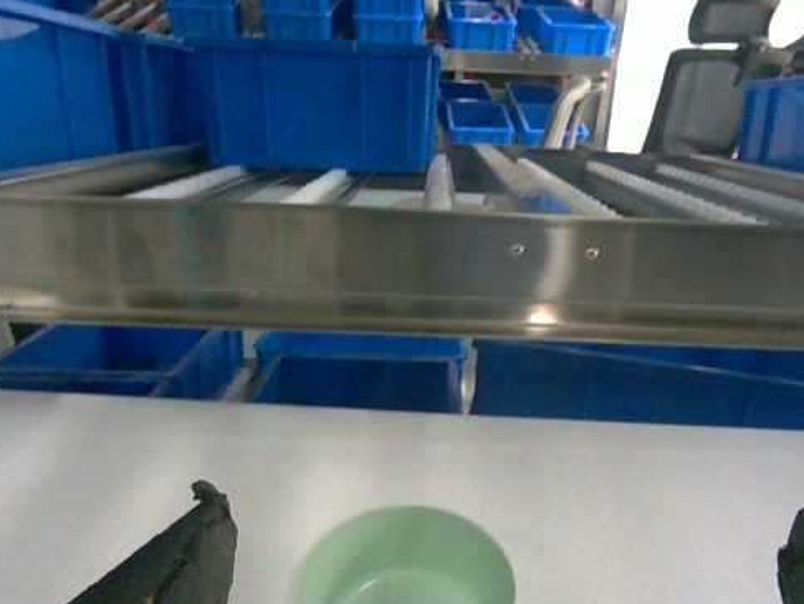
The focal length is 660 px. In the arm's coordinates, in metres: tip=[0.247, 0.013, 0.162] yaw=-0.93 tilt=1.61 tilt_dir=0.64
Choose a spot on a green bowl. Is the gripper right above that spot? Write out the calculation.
Green bowl: at (407, 603)
Going straight down, the gripper lands: below the picture
Offset right in the picture ≈ -0.032 m
Offset up in the picture ≈ 0.208 m
Picture right, in the arm's axes = (cos(yaw), sin(yaw)) = (cos(-0.93), sin(-0.93)) = (0.598, -0.802)
Picture up, in the arm's axes = (-sin(yaw), cos(yaw)) = (0.802, 0.598)
Move = offset right * picture right + offset up * picture up = -0.032 * (0.598, -0.802) + 0.208 * (0.802, 0.598) = (0.148, 0.150) m
Target = tip + move = (0.247, 0.013) + (0.148, 0.150) = (0.395, 0.163) m
Distance to move = sqrt(0.148^2 + 0.150^2) = 0.211 m
Lined up (within 0.02 m)? 0.211 >= 0.02, so no
